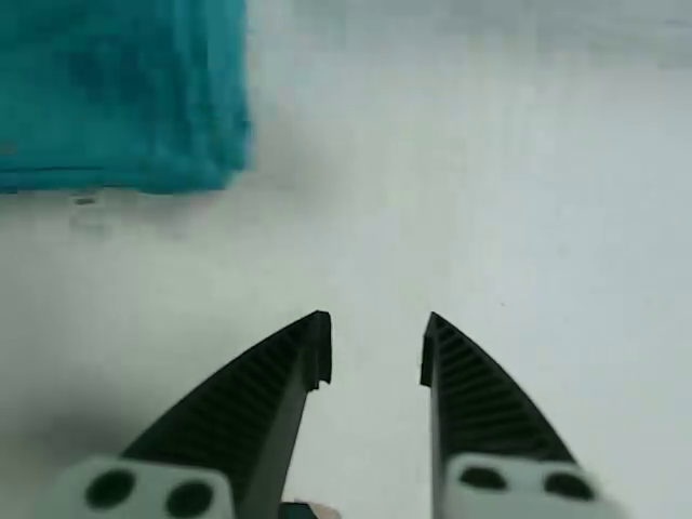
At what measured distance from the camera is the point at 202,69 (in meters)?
0.147

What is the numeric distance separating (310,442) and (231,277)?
0.078 m

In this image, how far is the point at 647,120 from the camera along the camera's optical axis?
0.524ft

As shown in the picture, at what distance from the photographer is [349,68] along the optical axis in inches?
6.10

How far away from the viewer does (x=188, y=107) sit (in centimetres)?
15.0

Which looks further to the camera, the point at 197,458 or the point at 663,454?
the point at 663,454

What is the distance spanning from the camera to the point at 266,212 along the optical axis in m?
0.171

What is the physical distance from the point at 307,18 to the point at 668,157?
12.7 cm

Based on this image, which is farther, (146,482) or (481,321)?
(481,321)

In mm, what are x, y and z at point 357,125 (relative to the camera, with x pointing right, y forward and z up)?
(0, 161, 44)

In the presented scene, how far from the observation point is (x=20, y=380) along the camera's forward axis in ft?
0.636

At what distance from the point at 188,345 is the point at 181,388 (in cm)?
2.0

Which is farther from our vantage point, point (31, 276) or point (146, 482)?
point (31, 276)

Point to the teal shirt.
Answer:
(119, 91)

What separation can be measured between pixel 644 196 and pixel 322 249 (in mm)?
113

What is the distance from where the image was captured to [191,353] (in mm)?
189

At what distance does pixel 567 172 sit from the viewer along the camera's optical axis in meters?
0.166

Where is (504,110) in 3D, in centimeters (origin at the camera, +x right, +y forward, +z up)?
(4.8, 15.9, 4.8)
